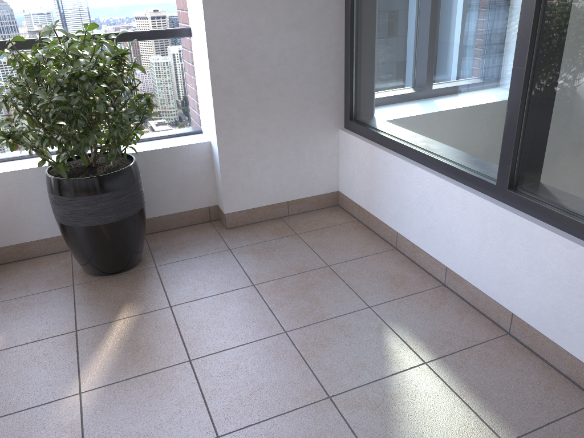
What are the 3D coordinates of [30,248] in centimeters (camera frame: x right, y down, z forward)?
(-141, 16, 273)

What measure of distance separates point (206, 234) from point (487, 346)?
64.8 inches

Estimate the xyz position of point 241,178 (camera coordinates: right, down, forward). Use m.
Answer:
(-0.29, -0.23, 2.90)

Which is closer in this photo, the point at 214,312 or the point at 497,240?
the point at 497,240

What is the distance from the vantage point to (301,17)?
2689mm

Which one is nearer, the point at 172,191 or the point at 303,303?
the point at 303,303

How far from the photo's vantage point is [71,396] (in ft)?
5.93

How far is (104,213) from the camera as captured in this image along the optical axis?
2347 millimetres

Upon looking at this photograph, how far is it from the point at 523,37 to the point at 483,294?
39.9 inches

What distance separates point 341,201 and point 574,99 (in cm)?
171

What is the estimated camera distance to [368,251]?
2683 millimetres

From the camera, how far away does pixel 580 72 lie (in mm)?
1583

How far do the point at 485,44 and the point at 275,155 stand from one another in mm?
1341

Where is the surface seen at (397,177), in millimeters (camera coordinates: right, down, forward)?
(531, -209, 2552)

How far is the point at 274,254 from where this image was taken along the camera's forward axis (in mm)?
2689

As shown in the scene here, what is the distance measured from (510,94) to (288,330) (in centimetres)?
124

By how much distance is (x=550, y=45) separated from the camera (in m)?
1.66

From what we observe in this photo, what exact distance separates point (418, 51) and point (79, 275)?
1.98 meters

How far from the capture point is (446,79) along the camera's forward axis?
7.08 feet

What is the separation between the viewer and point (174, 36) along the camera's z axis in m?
2.78

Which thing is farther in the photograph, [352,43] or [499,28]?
[352,43]

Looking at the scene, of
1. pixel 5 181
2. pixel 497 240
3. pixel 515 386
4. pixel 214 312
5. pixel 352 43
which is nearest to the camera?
pixel 515 386

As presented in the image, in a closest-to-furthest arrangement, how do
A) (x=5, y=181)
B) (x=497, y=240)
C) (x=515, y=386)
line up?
(x=515, y=386), (x=497, y=240), (x=5, y=181)
